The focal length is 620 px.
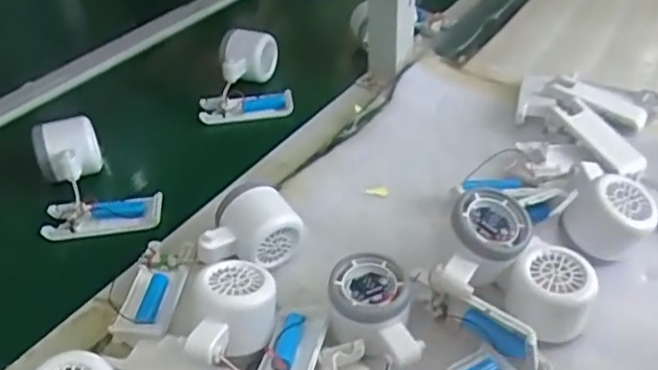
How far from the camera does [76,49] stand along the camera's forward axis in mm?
1194

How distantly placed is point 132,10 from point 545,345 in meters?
0.980

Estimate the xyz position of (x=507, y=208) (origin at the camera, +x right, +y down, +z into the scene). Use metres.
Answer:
(0.130, 0.017, 0.456)

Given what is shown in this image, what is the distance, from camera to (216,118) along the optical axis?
703 mm

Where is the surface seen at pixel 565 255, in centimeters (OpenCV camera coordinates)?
(16.9, 5.1, 44.7)

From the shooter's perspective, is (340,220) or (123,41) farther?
(123,41)

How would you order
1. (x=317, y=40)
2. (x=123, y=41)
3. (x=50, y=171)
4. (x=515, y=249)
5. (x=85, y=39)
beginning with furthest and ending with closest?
(x=317, y=40) → (x=85, y=39) → (x=123, y=41) → (x=50, y=171) → (x=515, y=249)

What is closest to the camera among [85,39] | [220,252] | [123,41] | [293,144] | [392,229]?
[220,252]

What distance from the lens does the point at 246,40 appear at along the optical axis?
0.731 metres

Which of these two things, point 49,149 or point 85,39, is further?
point 85,39

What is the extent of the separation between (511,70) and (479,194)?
33.2 centimetres

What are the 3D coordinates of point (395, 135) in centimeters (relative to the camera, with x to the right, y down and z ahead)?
(7.2, -5.3, 67.0)

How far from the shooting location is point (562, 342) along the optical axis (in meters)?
0.444

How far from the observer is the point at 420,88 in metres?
0.689

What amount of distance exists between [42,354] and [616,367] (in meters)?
0.418

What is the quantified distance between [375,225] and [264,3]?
866mm

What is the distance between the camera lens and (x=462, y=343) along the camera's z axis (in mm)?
467

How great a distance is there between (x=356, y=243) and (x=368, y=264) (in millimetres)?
90

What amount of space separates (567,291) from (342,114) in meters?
0.359

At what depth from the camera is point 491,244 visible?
1.424ft

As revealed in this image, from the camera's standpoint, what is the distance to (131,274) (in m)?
0.501

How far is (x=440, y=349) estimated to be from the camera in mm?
477
